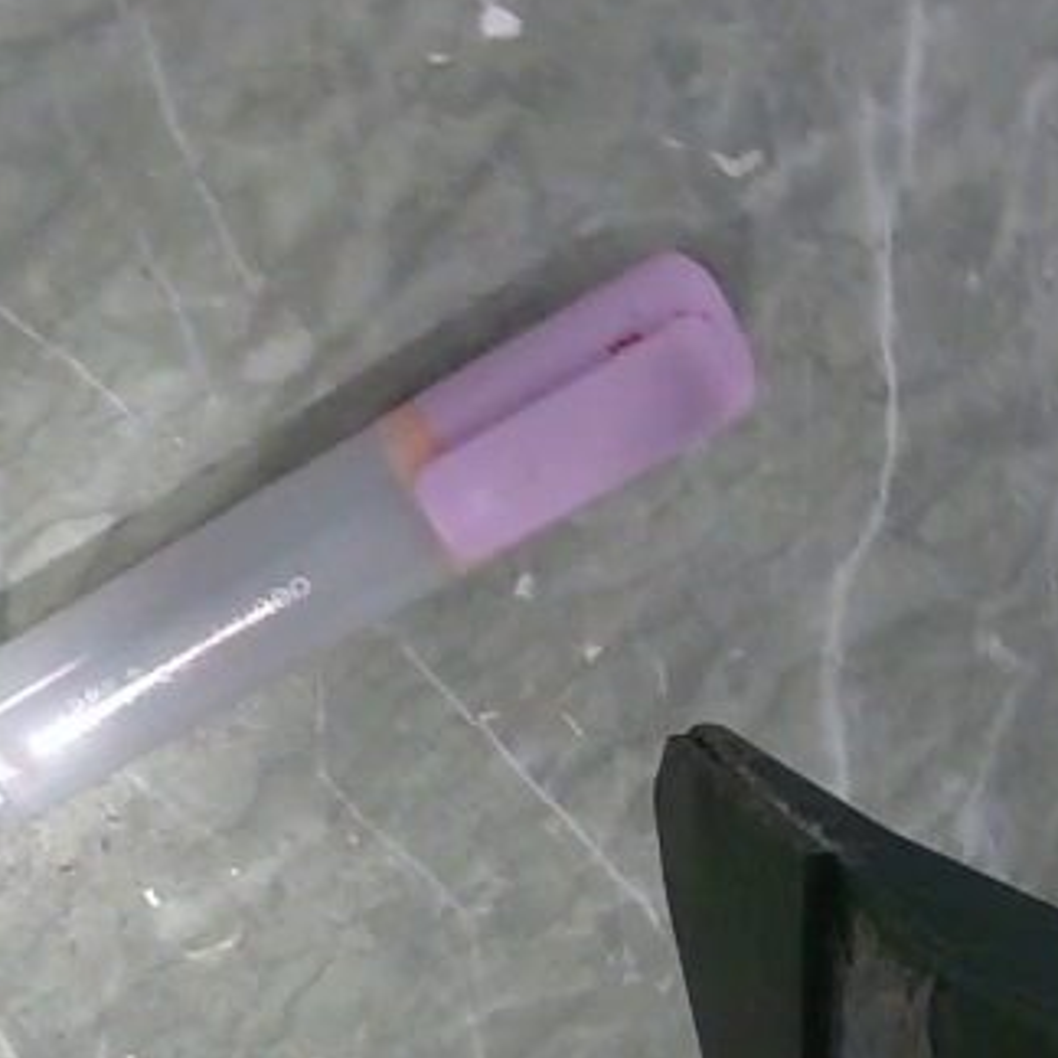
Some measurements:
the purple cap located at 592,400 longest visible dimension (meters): 0.045
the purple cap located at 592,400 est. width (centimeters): 2.1
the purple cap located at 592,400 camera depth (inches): 6.8
